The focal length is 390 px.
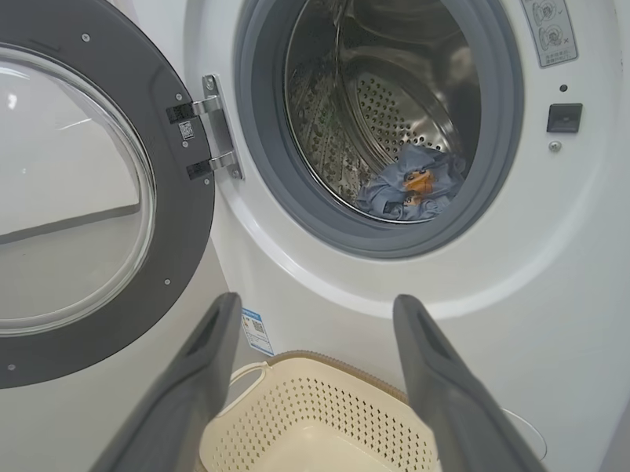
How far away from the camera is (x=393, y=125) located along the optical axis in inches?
26.25

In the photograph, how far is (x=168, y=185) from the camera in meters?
0.459

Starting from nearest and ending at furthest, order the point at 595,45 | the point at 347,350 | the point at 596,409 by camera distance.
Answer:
the point at 595,45
the point at 596,409
the point at 347,350

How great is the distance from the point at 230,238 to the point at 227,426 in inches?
10.32

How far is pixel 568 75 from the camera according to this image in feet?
0.877

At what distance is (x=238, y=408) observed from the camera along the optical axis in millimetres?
491

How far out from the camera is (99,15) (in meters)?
0.378

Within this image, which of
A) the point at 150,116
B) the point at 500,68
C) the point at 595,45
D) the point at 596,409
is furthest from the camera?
the point at 150,116

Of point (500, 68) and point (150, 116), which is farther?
point (150, 116)

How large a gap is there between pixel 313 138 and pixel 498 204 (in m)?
0.369

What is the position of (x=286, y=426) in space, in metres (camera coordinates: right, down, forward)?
(-0.042, 0.279, 0.552)

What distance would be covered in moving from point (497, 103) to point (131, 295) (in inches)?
17.59

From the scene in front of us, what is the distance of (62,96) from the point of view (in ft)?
1.204

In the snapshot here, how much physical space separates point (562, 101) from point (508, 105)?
3.5cm

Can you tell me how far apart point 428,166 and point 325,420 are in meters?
0.385

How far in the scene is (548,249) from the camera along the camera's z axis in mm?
324

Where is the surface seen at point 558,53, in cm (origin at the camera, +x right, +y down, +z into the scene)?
(16.7, -12.5, 26.4)

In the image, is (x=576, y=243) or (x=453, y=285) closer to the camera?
(x=576, y=243)

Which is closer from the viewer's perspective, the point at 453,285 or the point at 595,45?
the point at 595,45

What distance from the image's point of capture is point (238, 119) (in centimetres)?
47.6

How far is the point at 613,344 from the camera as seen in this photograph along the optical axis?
31.6 cm

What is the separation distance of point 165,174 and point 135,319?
7.60 inches

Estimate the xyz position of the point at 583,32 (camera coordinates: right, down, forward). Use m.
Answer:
(0.175, -0.133, 0.250)
